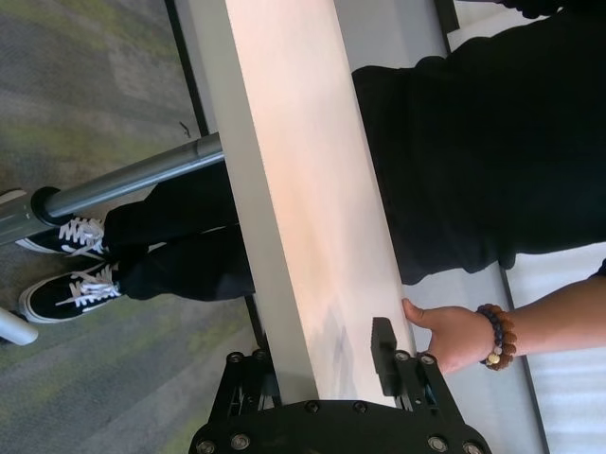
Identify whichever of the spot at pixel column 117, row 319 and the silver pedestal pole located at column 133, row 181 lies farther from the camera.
The spot at pixel column 117, row 319

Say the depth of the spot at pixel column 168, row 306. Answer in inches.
46in

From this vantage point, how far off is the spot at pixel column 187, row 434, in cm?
113cm

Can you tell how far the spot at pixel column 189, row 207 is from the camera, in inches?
30in

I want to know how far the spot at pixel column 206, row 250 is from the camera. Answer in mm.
773mm

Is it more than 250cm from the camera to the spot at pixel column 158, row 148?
No

